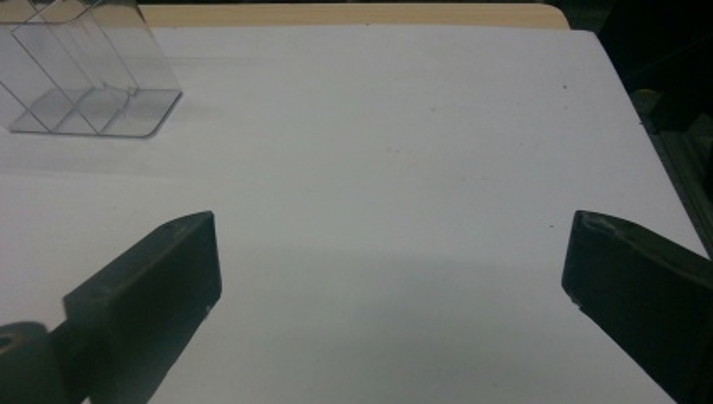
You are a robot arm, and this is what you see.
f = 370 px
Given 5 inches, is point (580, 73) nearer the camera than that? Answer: no
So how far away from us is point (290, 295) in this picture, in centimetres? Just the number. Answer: 18.5
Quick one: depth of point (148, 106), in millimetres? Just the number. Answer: 290
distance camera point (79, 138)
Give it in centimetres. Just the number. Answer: 27.4
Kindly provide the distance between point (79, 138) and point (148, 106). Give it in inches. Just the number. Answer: 2.1
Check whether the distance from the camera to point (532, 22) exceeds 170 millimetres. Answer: yes
